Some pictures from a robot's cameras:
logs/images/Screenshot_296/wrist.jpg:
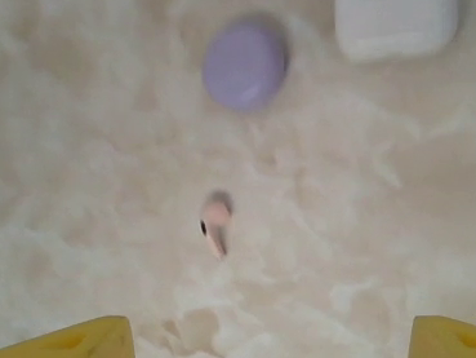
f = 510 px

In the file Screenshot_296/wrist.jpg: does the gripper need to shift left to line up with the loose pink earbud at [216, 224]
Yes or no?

yes

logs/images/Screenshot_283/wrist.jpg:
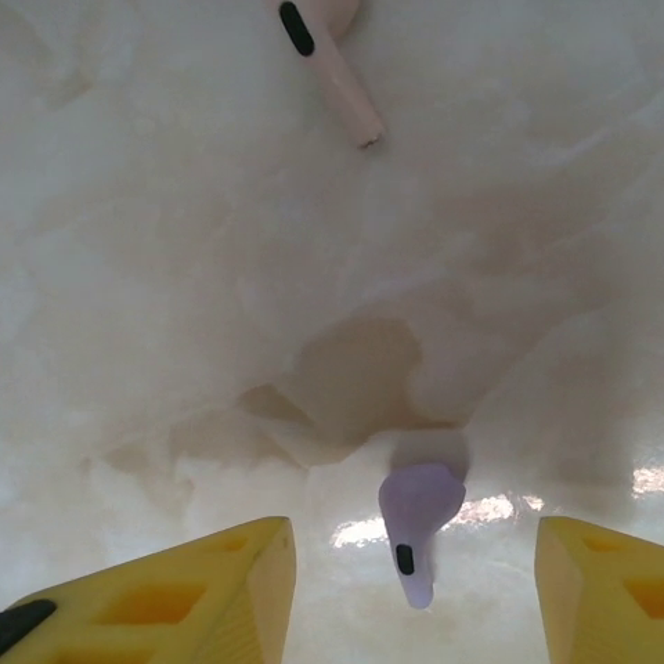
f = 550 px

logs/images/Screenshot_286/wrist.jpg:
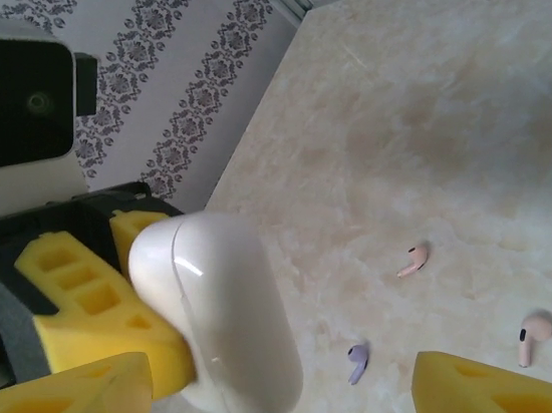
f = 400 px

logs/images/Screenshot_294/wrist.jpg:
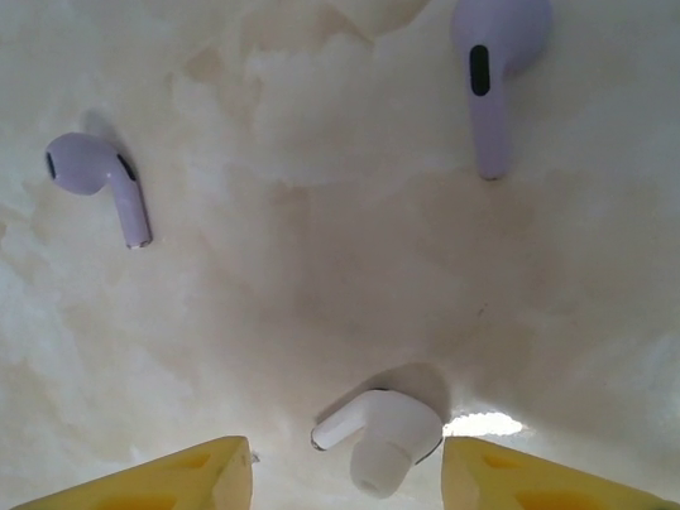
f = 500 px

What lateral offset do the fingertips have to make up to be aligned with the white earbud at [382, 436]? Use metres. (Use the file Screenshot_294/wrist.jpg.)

right by 0.008 m

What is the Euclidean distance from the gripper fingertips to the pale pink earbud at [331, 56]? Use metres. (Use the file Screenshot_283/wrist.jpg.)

0.082 m

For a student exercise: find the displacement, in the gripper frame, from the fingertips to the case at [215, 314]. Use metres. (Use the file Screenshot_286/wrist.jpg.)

left by 0.015 m, up by 0.015 m, forward by 0.002 m

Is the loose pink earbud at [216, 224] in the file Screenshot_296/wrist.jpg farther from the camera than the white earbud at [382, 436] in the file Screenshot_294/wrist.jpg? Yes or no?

yes

